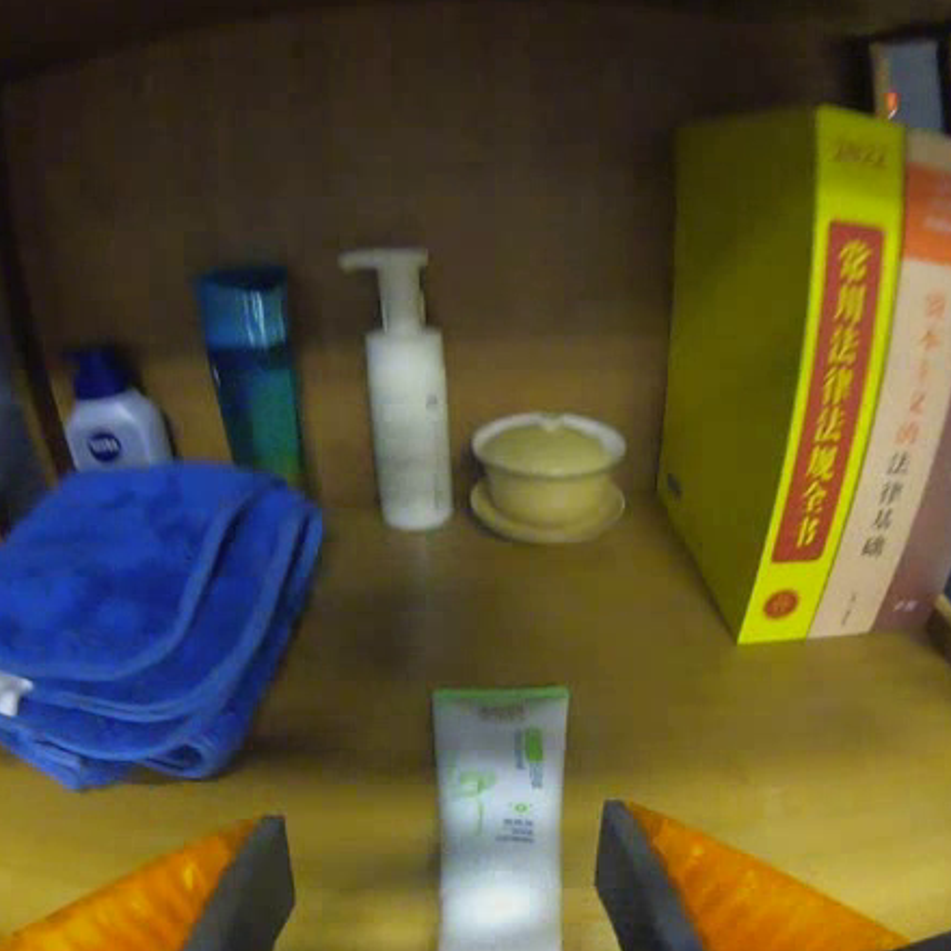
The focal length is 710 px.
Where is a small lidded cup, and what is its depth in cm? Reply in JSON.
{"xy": [547, 474], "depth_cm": 38.4}
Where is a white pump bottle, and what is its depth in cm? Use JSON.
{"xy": [405, 390], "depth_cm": 40.8}
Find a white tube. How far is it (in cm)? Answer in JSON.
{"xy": [500, 828], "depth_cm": 22.6}
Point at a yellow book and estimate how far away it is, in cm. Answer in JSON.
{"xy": [783, 364], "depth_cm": 25.2}
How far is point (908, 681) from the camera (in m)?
0.288
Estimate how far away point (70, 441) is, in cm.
43.4
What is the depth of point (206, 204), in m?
0.370
